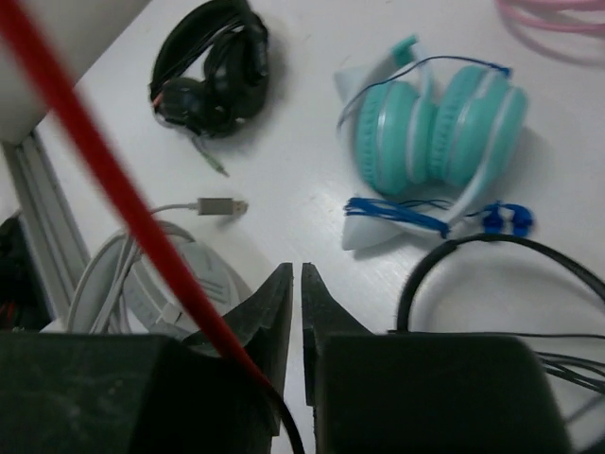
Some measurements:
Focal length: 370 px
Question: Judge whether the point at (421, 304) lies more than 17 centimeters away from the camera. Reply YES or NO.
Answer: YES

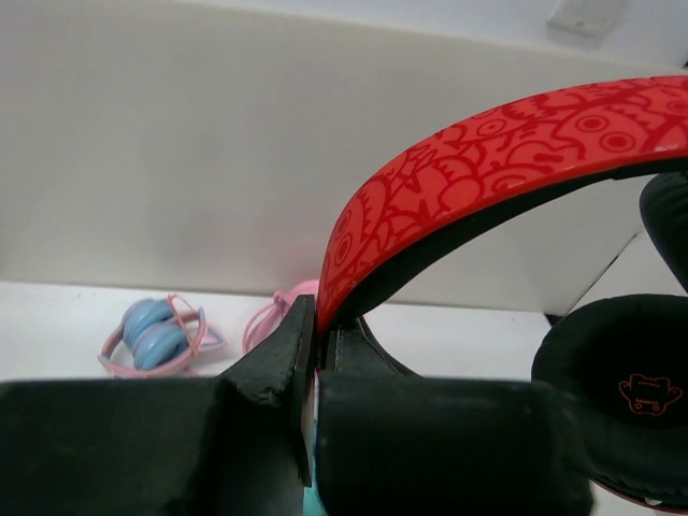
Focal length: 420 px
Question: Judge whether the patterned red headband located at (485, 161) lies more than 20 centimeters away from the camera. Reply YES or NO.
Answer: NO

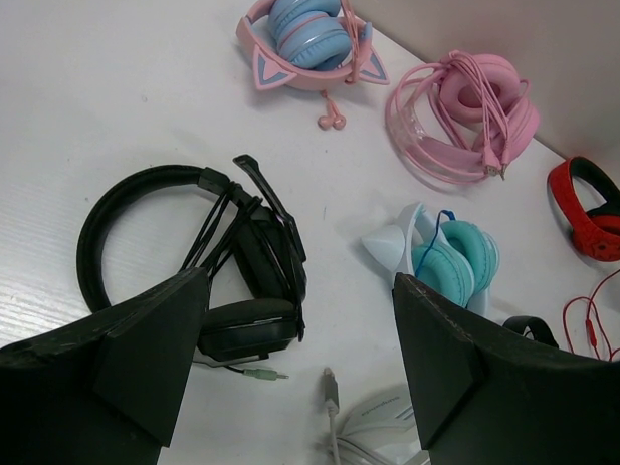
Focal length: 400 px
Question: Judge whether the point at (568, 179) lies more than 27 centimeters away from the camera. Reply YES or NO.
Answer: YES

